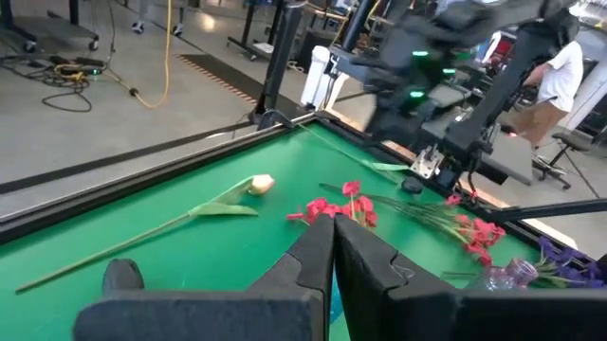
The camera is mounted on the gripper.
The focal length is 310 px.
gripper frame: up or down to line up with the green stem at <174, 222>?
down
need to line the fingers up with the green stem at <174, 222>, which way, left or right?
left
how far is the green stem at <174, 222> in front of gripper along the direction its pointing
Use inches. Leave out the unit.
10.1
